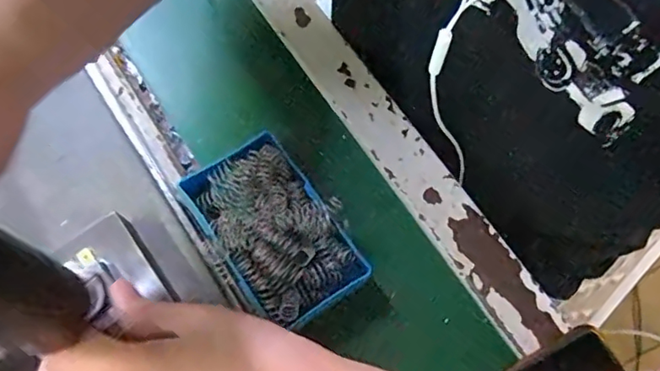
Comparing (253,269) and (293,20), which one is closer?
(253,269)

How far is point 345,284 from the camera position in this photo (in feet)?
1.045

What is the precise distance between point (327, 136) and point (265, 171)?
0.067 meters

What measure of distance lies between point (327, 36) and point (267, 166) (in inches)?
4.80

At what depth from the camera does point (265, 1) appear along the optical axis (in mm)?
406

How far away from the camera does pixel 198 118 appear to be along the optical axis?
14.89 inches

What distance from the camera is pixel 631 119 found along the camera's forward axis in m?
0.258

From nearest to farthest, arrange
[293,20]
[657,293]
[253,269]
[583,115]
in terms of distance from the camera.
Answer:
[583,115], [253,269], [293,20], [657,293]

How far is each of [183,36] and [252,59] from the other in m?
0.051

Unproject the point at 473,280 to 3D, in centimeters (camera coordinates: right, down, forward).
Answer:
(9.3, 6.1, 34.5)

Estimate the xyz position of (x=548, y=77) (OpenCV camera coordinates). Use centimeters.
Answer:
(11.7, -5.8, 28.6)

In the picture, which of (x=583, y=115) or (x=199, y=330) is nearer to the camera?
(x=199, y=330)

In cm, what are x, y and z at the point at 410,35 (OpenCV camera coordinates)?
(5.7, -10.6, 37.9)

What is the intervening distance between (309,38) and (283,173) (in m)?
0.119

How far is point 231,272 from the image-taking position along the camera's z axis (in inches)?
12.38

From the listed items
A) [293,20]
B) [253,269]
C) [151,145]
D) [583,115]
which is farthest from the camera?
[293,20]

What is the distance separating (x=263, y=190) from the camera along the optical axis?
332mm

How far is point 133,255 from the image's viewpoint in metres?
0.291

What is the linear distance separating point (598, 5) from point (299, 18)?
0.740 ft

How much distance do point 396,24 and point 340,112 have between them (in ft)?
0.240

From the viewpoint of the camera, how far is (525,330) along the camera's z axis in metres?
0.334

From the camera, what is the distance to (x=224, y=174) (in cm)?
33.3
